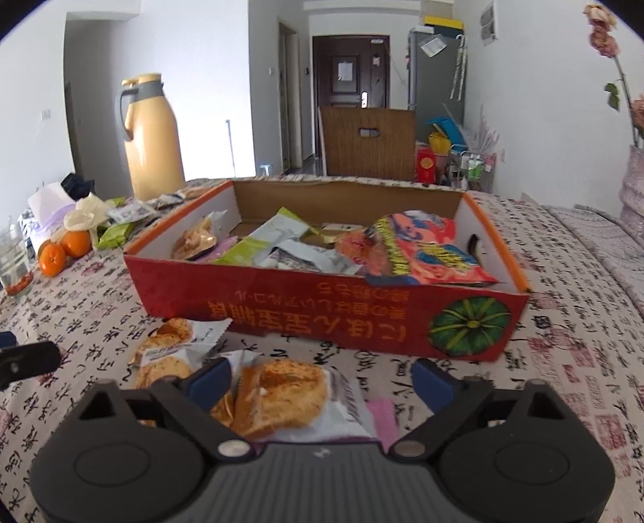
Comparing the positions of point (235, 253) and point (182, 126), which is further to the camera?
point (182, 126)

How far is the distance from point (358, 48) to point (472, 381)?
198.46 inches

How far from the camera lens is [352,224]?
1.336ft

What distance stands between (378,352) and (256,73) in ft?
9.964

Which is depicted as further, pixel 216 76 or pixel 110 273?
pixel 216 76

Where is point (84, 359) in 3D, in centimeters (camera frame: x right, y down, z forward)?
(-22.5, 6.4, 21.1)

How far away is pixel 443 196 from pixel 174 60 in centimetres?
323.8

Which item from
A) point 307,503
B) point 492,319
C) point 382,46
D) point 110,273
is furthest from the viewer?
point 382,46

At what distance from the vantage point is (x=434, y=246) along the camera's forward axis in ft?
0.763

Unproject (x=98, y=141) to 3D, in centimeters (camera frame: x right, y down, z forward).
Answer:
(-289.9, -193.4, 267.6)

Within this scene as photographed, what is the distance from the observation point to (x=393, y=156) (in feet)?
3.632

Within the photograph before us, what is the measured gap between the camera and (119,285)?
0.308m

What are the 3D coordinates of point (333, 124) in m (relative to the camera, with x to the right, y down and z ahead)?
(0.040, -0.653, 1.047)

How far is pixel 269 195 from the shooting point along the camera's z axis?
0.403 meters

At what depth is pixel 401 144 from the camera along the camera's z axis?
1.086 m

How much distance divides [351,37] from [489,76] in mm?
3014

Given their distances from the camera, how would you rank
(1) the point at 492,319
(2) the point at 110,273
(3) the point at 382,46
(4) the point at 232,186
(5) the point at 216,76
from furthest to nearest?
(3) the point at 382,46 > (5) the point at 216,76 > (4) the point at 232,186 > (2) the point at 110,273 > (1) the point at 492,319

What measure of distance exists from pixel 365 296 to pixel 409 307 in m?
0.031

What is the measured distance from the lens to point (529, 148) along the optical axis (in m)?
1.144

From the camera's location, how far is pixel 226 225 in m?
0.395

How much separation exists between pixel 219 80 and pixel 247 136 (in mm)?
661

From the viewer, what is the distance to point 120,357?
8.51 inches

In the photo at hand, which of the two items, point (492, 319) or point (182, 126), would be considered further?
point (182, 126)
